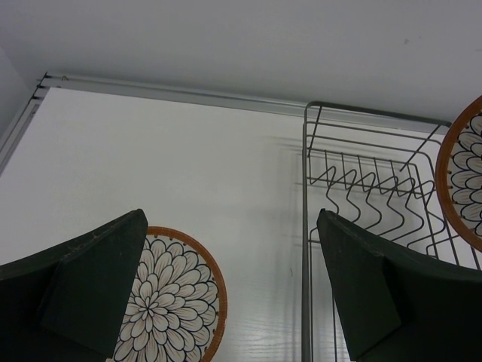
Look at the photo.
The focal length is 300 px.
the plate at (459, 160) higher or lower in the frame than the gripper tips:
higher
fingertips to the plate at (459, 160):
37.4 centimeters
